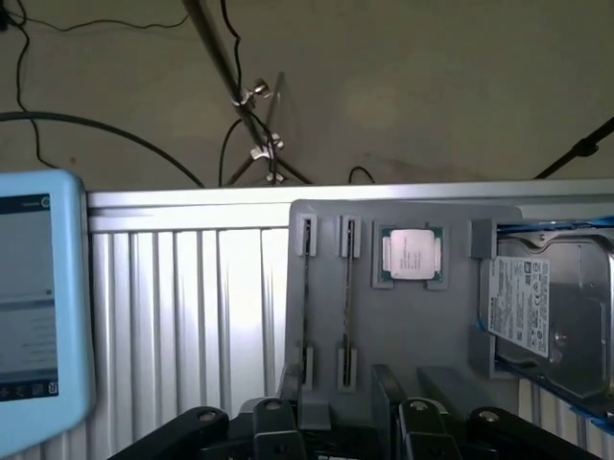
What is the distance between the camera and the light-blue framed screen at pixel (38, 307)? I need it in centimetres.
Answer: It's roughly 30.2 cm from the lens.
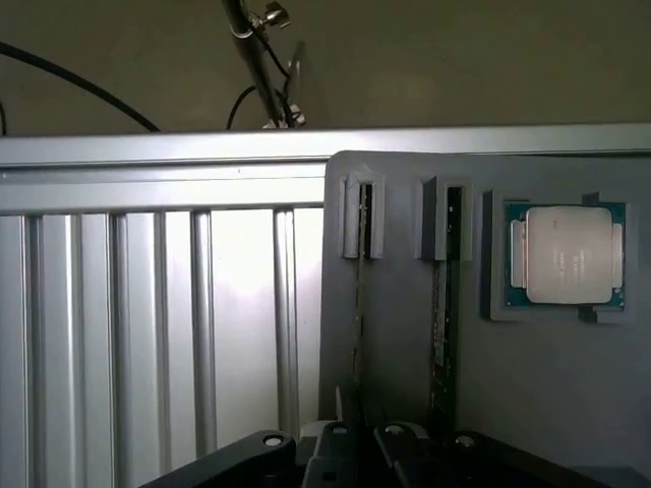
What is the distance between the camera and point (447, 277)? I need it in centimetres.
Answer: It's roughly 17.3 cm from the lens.
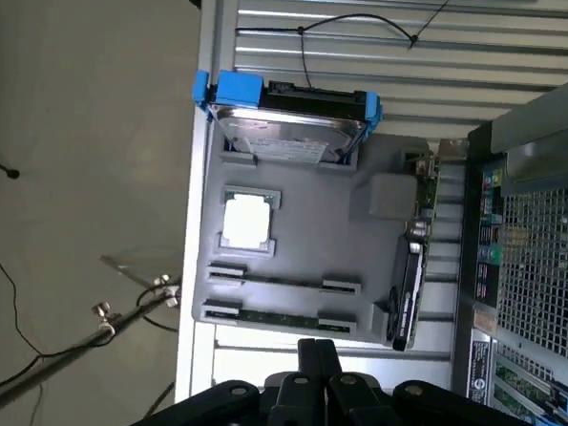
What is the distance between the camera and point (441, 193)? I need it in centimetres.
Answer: It's roughly 38.0 cm from the lens.
